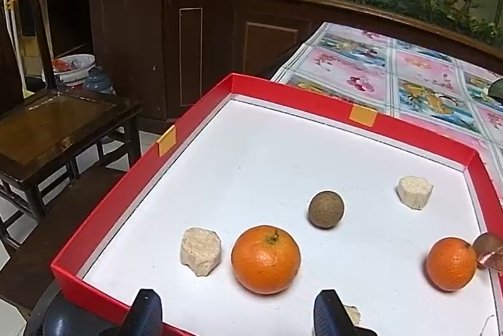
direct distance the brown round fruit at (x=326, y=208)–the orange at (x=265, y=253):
0.061 m
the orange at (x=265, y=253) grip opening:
0.031 m
